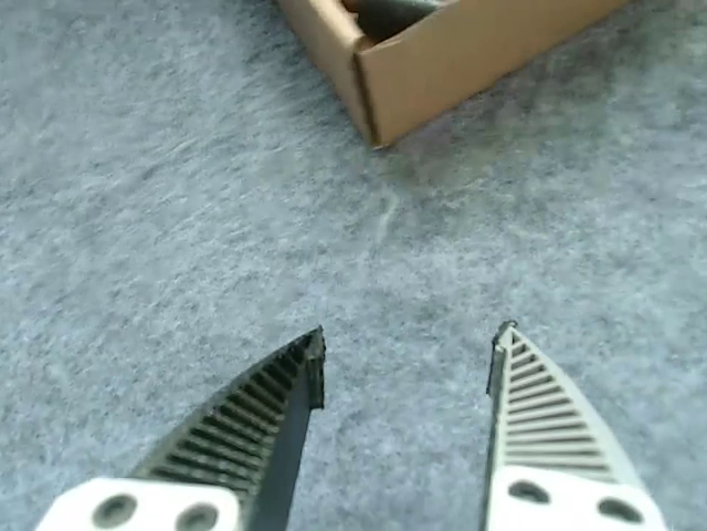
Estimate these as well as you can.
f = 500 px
How far from the camera would you say pixel <380, 82> is? Use millimetres. Roughly is fine. -> 143 millimetres.
How far from the camera would you say pixel <189, 329> is? Use millimetres. Roughly is fine. -> 167 millimetres.
How far from the camera would you say pixel <171, 43> is? Use millimetres. Roughly is fine. -> 205 millimetres.
